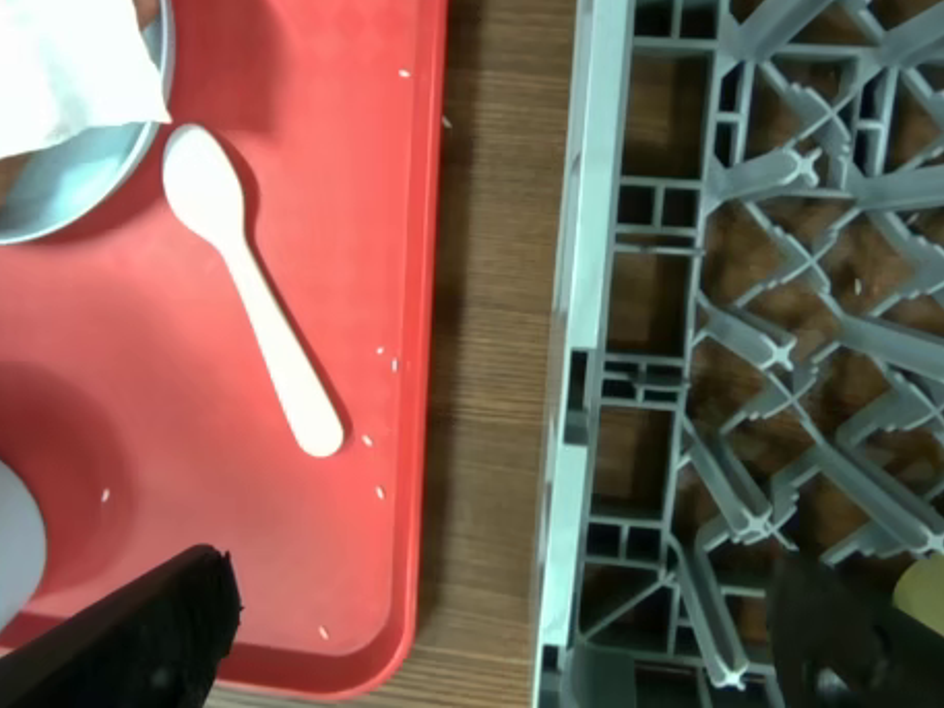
(1) Is the blue plate @ 38,195 still farther away than 0.5 metres along the line the tool tip is pointing? Yes or no?
Solution: No.
(2) Find the left/right offset of the blue plate @ 38,195 relative to the tips of the gripper. Reply in plain English.
Solution: Should be 0.207 metres to the left.
(3) Estimate the vertical offset, in the tool frame, from the end-effector axis to the blue plate @ 38,195. Reply in plain English.
Solution: About 0.004 metres up.
